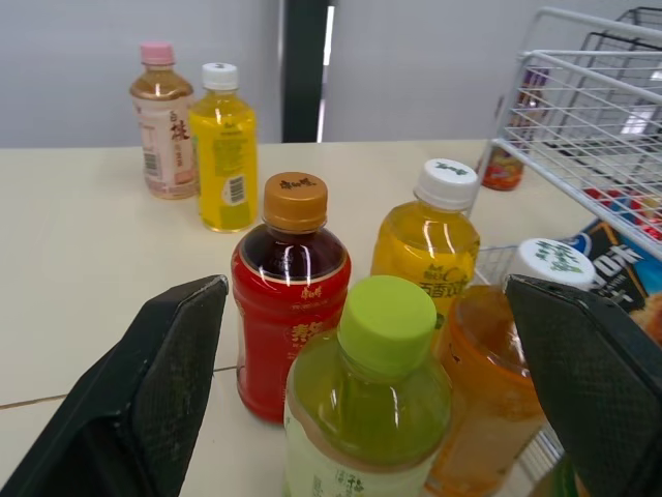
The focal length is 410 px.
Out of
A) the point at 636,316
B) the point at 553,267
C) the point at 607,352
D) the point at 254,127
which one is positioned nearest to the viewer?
the point at 607,352

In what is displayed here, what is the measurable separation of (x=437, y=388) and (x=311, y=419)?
0.04 meters

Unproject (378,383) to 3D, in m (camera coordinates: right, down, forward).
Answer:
(0.015, 0.044, 0.131)

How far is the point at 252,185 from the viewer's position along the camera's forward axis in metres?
0.40

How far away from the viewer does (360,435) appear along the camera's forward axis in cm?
13.1

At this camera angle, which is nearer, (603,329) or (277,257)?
(603,329)

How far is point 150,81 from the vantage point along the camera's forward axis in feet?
1.27

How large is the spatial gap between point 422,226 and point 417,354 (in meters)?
0.11

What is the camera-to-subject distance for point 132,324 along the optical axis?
71 millimetres

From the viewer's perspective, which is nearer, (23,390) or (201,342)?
(201,342)

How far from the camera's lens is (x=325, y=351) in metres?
0.15

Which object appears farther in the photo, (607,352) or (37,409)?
(37,409)

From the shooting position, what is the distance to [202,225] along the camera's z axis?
41.8 cm

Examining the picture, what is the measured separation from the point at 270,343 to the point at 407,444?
3.71 inches

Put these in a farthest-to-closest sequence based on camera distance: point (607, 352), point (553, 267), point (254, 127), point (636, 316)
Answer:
1. point (254, 127)
2. point (636, 316)
3. point (553, 267)
4. point (607, 352)

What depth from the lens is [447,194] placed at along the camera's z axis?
0.676ft

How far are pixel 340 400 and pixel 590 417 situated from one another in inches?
3.13

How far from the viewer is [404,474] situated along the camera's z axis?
0.446 ft

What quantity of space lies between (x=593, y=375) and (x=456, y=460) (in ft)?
0.50

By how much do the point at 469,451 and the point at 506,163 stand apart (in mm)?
437

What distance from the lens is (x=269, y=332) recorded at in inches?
7.92

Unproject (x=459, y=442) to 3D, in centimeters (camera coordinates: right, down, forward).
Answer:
(6.0, 9.1, 18.9)

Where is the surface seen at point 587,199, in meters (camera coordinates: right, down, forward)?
(0.134, -0.026, 0.211)
